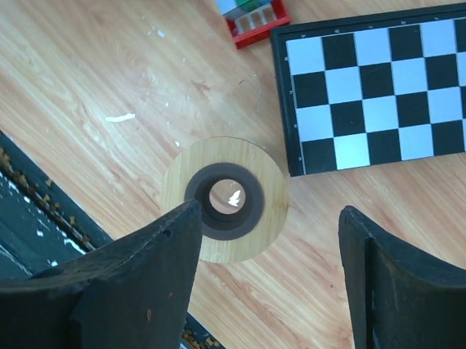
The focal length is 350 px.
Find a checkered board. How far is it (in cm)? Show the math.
Position in the image: (437, 81)
Edge pixels: (417, 10), (436, 155)
Size in pixels = √((436 - 417)² + (155 - 10)²) = 146 px
Actual size ≈ 15.5 cm
Depth = focal length × actual size / size in pixels = 350 × 15.5 / 146 = 37.2 cm
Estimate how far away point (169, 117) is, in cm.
40.7
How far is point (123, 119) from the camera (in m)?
0.406
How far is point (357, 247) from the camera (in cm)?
10.7
